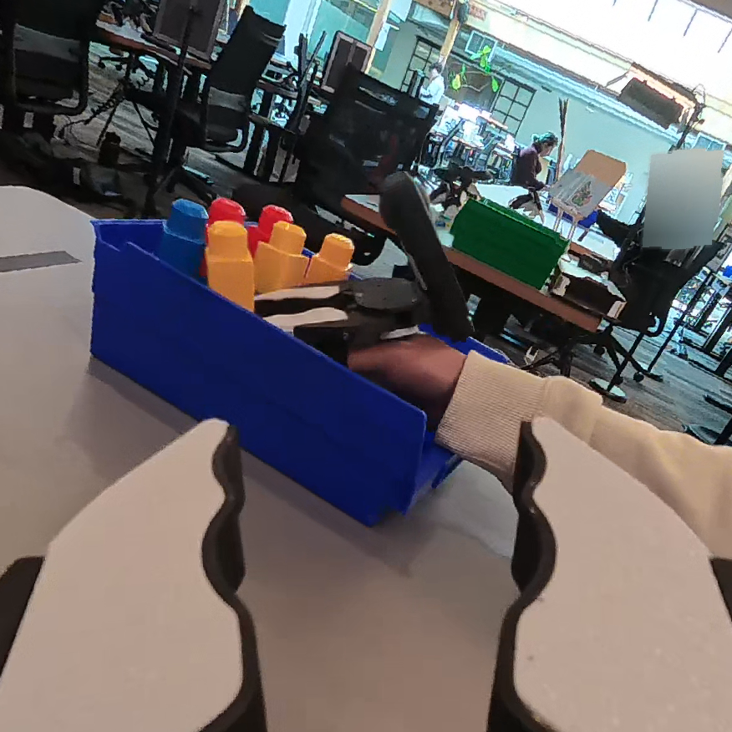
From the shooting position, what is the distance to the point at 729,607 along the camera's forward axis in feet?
0.255

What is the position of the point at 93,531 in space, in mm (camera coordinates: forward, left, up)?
(94, 38, -24)

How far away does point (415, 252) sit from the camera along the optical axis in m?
0.497

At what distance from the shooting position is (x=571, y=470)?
0.107m

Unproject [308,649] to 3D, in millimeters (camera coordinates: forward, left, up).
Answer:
(338, 29, -152)

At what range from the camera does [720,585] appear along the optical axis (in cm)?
8.1

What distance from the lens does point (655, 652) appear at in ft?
0.234

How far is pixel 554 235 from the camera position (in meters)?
1.768

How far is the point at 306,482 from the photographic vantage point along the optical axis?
1.575ft

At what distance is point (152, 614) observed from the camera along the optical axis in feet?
0.257

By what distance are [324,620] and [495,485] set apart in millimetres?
291

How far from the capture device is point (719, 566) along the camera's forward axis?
8.4 cm

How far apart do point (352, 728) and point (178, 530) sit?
10.15 inches

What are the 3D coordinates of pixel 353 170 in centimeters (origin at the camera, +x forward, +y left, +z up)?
(295.3, 3.6, 77.0)
